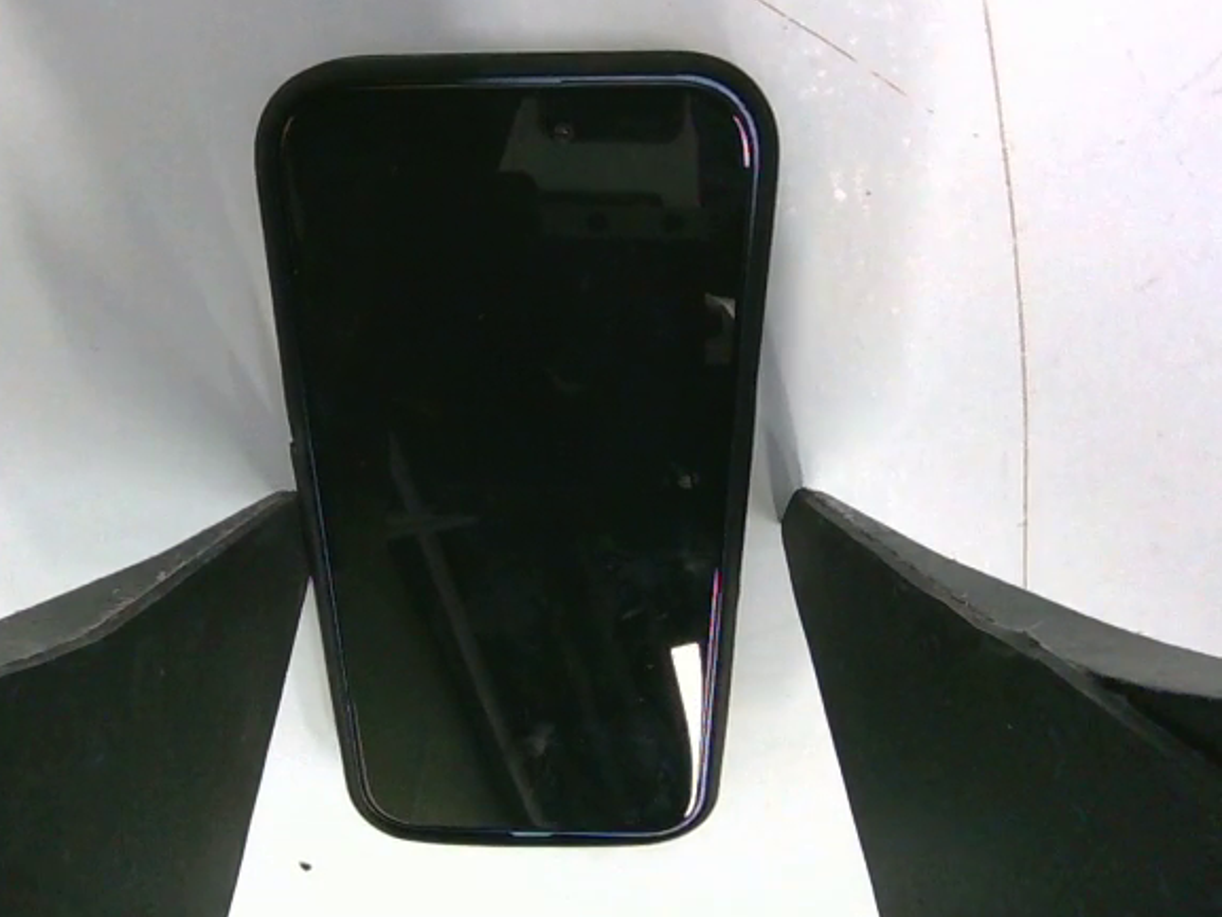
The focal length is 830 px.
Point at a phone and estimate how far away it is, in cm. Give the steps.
Pixel: (524, 437)
Endpoints: (292, 454), (749, 445)
Apparent span = √((749 - 292)² + (454 - 445)²) = 457 px
Actual span ≈ 7.7 cm
Distance = focal length · actual span / apparent span = 830 · 7.7 / 457 = 14.0 cm
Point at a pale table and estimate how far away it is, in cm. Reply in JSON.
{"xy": [79, 225], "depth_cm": 13.8}
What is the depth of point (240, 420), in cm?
15.1
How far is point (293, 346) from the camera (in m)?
0.13
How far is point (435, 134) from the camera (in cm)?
12.0
